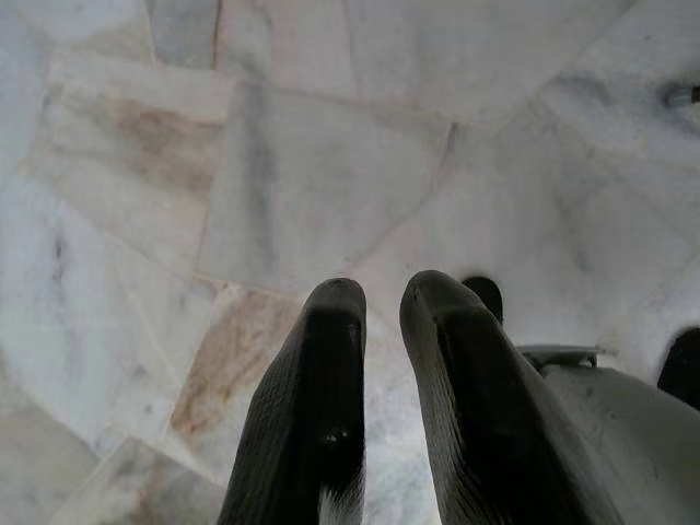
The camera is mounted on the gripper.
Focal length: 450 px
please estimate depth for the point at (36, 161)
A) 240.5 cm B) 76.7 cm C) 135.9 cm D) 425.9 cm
B)
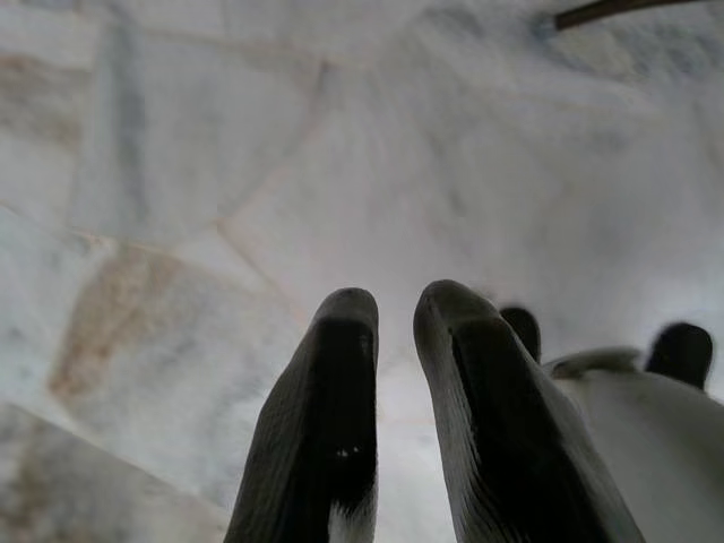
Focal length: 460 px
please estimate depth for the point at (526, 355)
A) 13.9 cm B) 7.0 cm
B)
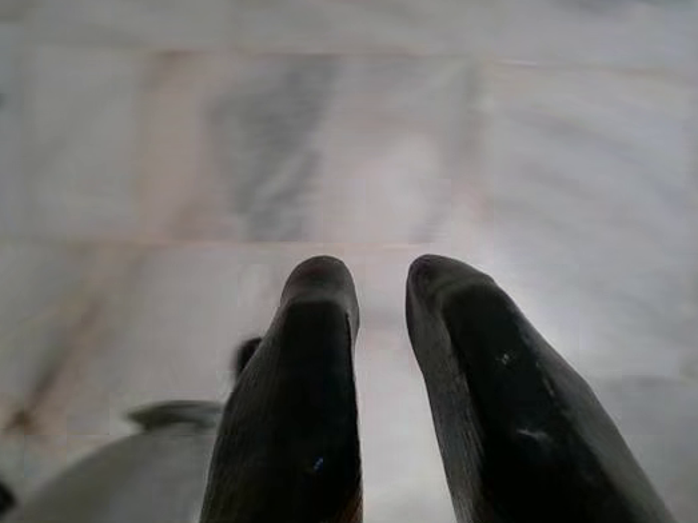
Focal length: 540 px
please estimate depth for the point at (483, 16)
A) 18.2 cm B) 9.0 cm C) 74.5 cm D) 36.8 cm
C)
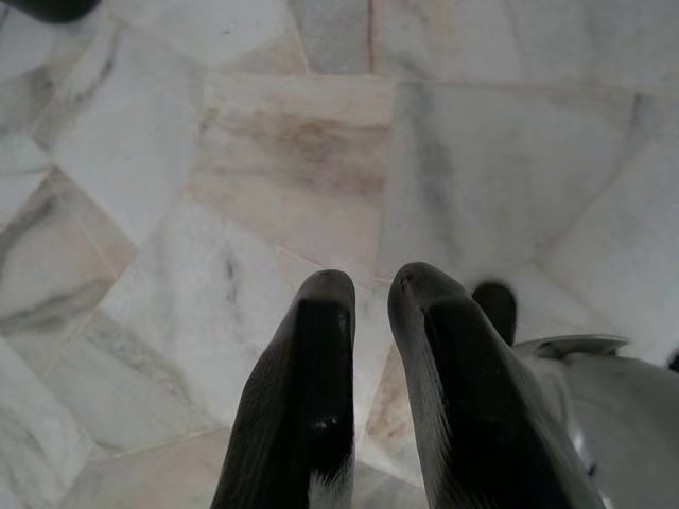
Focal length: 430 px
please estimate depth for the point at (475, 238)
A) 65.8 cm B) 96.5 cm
A)
